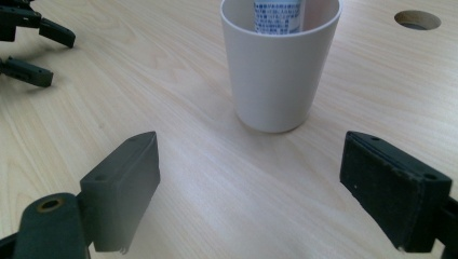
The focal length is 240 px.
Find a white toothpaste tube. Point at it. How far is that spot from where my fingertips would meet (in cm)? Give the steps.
Where the fingertips would meet: at (247, 142), depth ≈ 11.2 cm
White toothpaste tube: at (279, 13), depth ≈ 13.3 cm
Forward = object depth − fingertip depth = 13.3 − 11.2 = 2.1 cm
Right of the fingertips ≈ 2.0 cm
Down from the fingertips ≈ -7.2 cm
Distance = √(forward² + right² + down²) = √(2.1² + 2.0² + (-7.2)²) = 7.8 cm
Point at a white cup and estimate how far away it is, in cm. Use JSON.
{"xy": [275, 62], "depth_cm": 14.1}
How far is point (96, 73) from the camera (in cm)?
28.8
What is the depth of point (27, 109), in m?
0.258
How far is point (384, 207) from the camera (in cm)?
7.5
